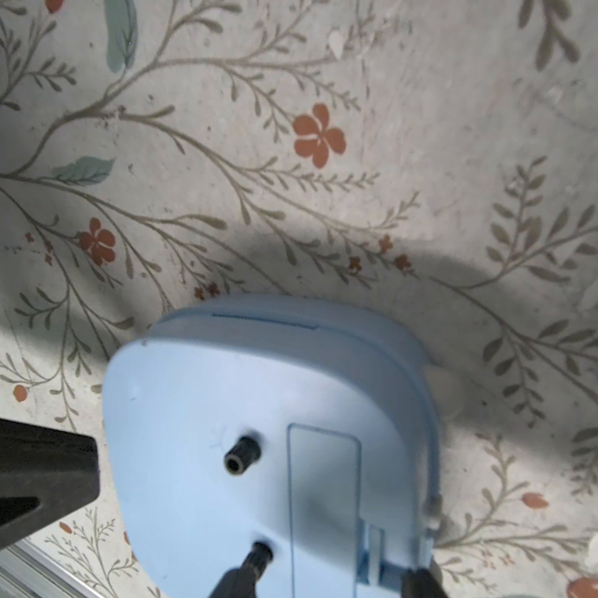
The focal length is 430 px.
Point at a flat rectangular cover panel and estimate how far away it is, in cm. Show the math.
Location: (325, 529)
Edge pixels: (291, 533), (359, 532)
Size in pixels = √((359 - 291)² + (533 - 532)²) = 68 px
Physical size ≈ 1.8 cm
Depth = focal length × physical size / size in pixels = 430 × 1.8 / 68 = 11.4 cm
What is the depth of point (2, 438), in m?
0.116
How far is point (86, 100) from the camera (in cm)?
13.7
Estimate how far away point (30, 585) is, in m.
0.259
